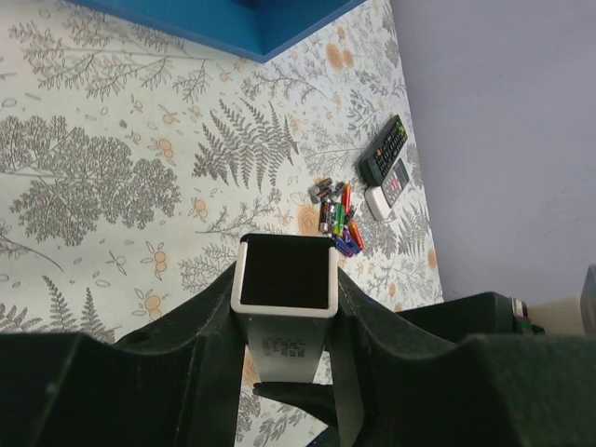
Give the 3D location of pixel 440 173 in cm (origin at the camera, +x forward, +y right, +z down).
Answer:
(74.0, 30.6, -10.8)

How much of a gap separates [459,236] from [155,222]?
2.052 feet

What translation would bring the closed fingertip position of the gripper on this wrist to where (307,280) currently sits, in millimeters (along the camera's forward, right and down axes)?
(-44, 6, -2)

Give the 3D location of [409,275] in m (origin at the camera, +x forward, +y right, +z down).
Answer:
(0.620, 0.202, 0.082)

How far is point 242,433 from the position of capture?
332 millimetres

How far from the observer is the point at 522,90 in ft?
2.07

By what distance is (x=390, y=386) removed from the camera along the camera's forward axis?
5.5 cm

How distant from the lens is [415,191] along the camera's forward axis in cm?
68.4

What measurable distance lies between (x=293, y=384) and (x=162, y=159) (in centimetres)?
21.3

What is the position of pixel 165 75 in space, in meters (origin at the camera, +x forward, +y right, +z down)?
(0.320, -0.110, -0.133)

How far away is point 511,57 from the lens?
2.086 feet

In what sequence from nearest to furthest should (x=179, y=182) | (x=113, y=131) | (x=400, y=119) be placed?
(x=113, y=131), (x=179, y=182), (x=400, y=119)

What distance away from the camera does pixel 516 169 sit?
65.2 centimetres

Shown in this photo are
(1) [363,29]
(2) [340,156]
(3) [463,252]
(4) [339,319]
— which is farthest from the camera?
(3) [463,252]

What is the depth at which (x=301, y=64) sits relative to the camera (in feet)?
1.54

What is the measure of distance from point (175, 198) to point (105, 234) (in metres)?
0.07

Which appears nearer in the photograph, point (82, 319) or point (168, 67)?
point (82, 319)

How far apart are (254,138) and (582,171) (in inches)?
21.84

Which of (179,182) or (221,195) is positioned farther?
(221,195)

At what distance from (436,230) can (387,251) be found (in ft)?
0.78

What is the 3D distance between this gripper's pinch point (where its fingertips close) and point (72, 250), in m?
0.18

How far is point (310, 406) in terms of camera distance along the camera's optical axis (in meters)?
0.18

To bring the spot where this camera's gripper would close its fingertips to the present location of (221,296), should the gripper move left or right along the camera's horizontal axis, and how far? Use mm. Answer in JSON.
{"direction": "left", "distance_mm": 18}

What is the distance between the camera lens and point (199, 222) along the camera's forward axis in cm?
32.7

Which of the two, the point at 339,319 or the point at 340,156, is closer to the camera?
the point at 339,319

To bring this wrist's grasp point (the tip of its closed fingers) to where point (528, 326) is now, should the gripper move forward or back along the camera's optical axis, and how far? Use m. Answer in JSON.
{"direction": "forward", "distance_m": 0.027}

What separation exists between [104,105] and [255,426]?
0.31 m
